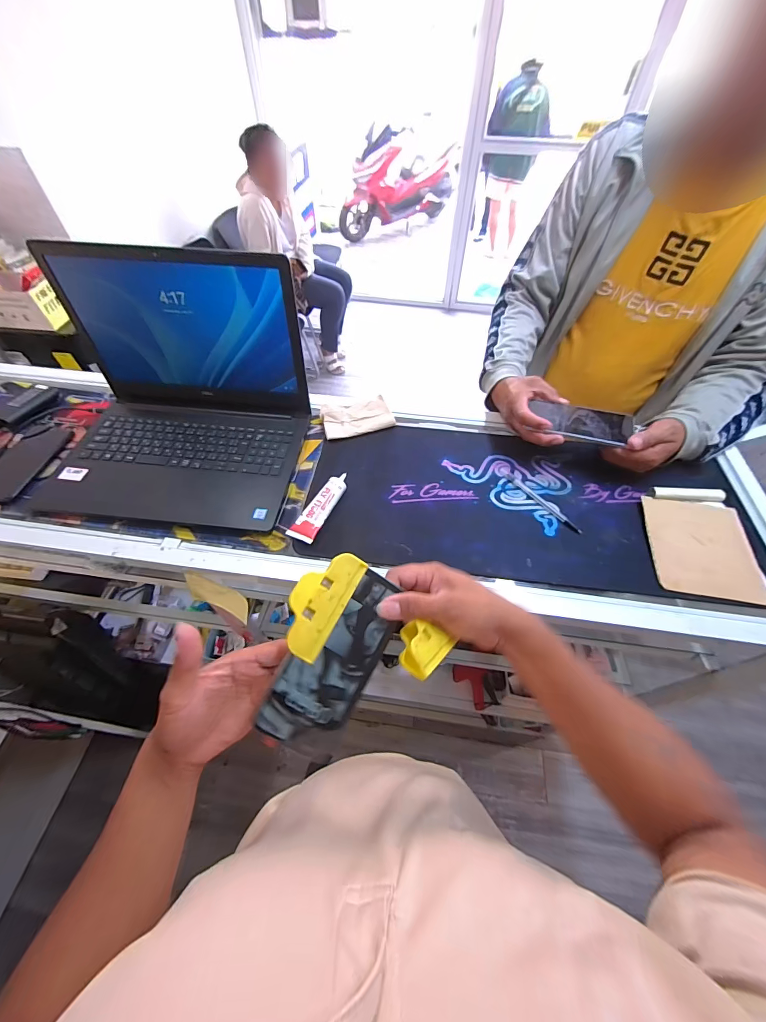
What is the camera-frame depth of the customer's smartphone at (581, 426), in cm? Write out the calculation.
Edge pixels: (529, 408), (634, 430)
Actual span parallel to the image plane ≈ 17.4 cm
Span in pixels = √((634 - 529)² + (430 - 408)²) = 107 px
Focal length ≈ 370 px
Distance = focal length × actual span / span in pixels = 370 × 17.4 / 107 = 60.2 cm
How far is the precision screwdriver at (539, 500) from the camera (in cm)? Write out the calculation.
Edge pixels: (507, 473), (581, 533)
Actual span parallel to the image plane ≈ 15.4 cm
Span in pixels = √((581 - 507)² + (533 - 473)²) = 95 px
Distance = focal length × actual span / span in pixels = 370 × 15.4 / 95 = 60.0 cm
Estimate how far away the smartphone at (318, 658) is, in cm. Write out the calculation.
Edge pixels: (345, 553), (293, 739)
Actual span parallel to the image plane ≈ 17.3 cm
Span in pixels = √((345 - 293)² + (739 - 553)²) = 193 px
Distance = focal length × actual span / span in pixels = 370 × 17.3 / 193 = 33.2 cm
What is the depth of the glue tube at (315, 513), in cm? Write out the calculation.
Edge pixels: (345, 472), (291, 537)
Actual span parallel to the image plane ≈ 13.0 cm
Span in pixels = √((345 - 291)² + (537 - 472)²) = 85 px
Distance = focal length × actual span / span in pixels = 370 × 13.0 / 85 = 56.6 cm
